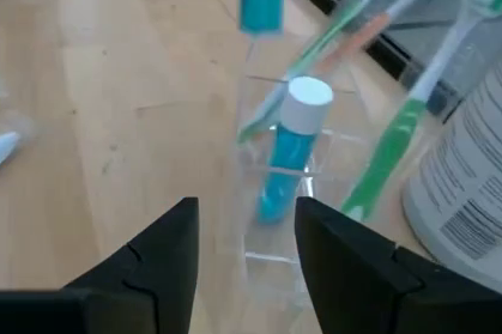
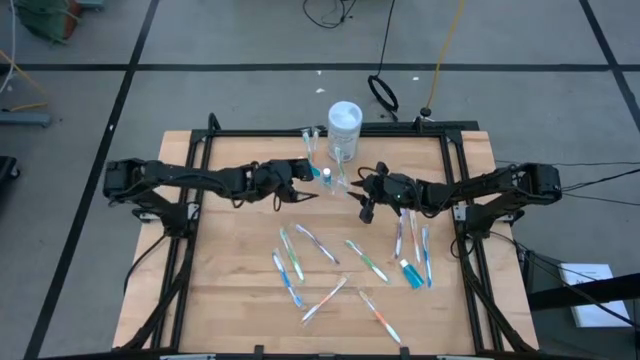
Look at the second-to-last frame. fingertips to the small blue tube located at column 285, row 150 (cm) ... 11.2
